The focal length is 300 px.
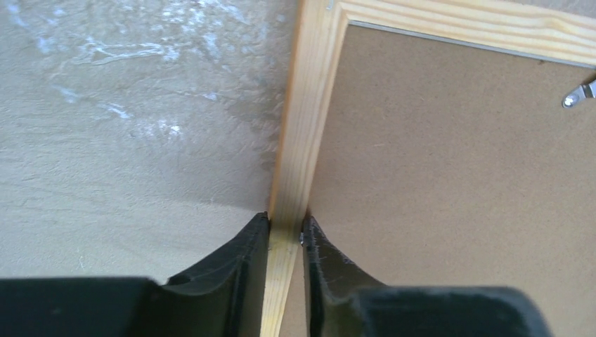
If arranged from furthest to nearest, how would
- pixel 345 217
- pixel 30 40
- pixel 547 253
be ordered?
pixel 547 253, pixel 345 217, pixel 30 40

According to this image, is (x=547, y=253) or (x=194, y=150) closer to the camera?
(x=194, y=150)

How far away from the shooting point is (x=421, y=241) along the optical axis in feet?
0.555

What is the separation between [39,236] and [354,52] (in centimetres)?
17.2

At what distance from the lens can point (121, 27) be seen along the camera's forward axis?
0.106m

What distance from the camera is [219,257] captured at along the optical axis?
0.295 feet

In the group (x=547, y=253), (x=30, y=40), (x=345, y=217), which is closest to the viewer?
(x=30, y=40)

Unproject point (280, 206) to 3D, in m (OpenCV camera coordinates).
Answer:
(-0.010, 0.017, 0.144)

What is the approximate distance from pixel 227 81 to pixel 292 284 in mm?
121

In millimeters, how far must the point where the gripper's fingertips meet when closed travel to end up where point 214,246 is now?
47

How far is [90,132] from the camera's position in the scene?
0.124 metres

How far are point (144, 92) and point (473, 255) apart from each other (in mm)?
193

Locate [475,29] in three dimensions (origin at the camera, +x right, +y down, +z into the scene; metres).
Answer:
(0.064, -0.053, 0.111)

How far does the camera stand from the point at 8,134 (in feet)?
0.394

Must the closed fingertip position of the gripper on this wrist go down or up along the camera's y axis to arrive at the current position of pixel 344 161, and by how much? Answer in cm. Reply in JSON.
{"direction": "up", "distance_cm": 2.9}

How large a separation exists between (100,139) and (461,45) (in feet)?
0.495

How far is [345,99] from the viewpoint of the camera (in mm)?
123

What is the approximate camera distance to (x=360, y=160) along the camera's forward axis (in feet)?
0.456

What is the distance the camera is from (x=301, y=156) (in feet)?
0.434

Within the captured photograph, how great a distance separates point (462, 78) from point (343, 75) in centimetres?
5.0

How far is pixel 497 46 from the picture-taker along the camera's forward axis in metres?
0.116

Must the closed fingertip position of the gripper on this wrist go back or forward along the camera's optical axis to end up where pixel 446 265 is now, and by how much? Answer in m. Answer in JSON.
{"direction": "forward", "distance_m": 0.034}

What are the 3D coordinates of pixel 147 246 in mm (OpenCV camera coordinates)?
(-83, 40, 159)

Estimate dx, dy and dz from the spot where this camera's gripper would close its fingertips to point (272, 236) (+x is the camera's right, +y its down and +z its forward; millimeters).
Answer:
(-7, 9, 5)

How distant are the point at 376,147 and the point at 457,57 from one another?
0.047 metres

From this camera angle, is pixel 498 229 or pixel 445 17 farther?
pixel 498 229

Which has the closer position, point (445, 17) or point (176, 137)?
point (445, 17)
